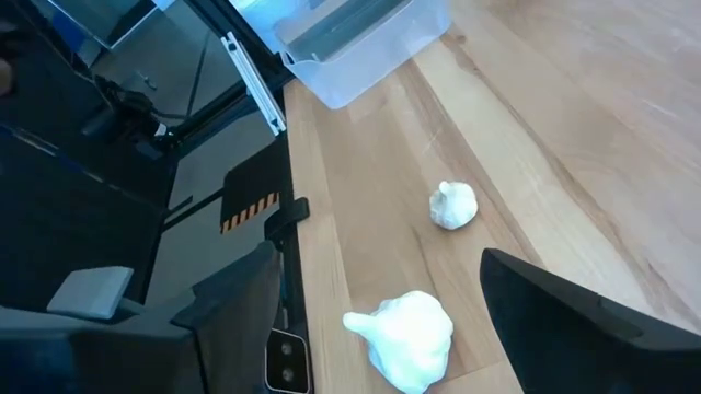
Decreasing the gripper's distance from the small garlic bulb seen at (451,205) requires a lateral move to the right.
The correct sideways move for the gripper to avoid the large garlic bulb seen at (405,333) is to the left.
